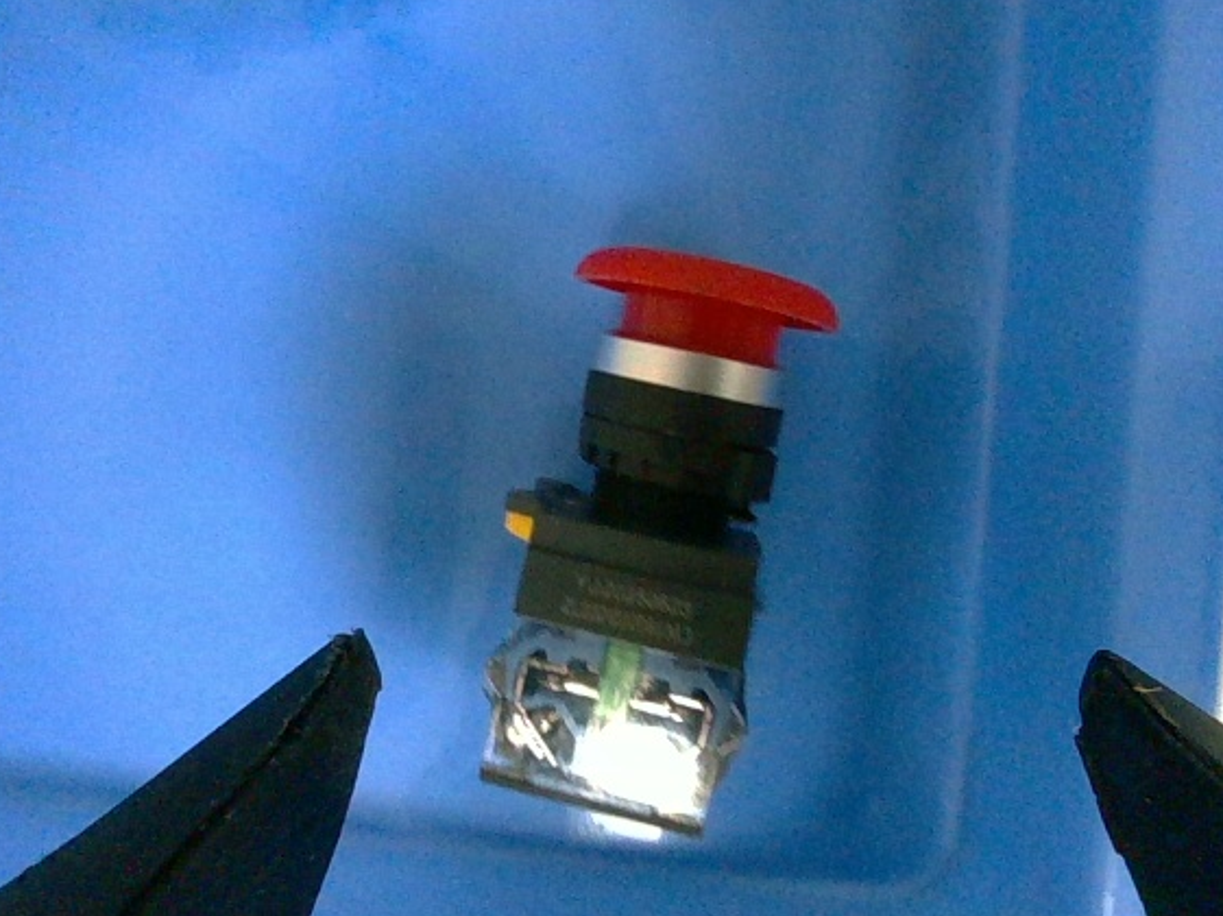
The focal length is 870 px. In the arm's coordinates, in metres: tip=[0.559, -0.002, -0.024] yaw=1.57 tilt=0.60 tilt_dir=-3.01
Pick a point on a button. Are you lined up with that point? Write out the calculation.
Button: at (644, 559)
Going straight down, the gripper lands at: (707, 627)
Offset right in the image ≈ -0.008 m
Offset up in the image ≈ 0.009 m
Image right, in the arm's axes = (cos(yaw), sin(yaw)) = (cos(1.57), sin(1.57)) = (0.001, 1.000)
Image up, in the arm's axes = (-sin(yaw), cos(yaw)) = (-1.000, 0.001)
Move = offset right * image right + offset up * image up = -0.008 * (0.001, 1.000) + 0.009 * (-1.000, 0.001) = (-0.009, -0.008) m
Goal = tip + move = (0.559, -0.002) + (-0.009, -0.008) = (0.550, -0.010) m
Length of the move = sqrt((-0.009)^2 + (-0.008)^2) = 0.012 m
Lined up (within 0.02 m)? 0.012 < 0.02, so yes
